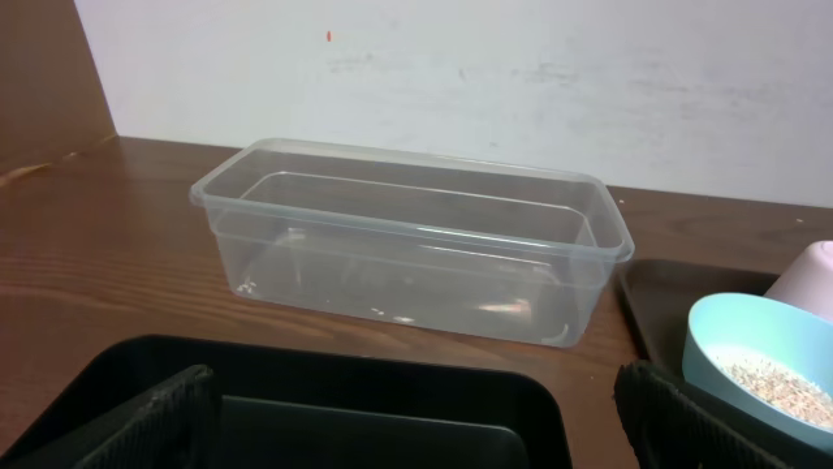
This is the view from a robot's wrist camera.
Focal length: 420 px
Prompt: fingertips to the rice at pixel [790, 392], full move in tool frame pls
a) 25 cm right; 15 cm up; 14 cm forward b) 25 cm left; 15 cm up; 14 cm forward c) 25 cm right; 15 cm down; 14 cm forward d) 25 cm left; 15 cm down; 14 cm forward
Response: c

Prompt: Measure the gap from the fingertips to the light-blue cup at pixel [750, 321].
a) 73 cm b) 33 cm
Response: b

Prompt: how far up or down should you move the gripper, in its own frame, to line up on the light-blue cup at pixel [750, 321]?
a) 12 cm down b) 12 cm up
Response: a

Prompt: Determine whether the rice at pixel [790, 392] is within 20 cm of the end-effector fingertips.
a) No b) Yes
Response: a

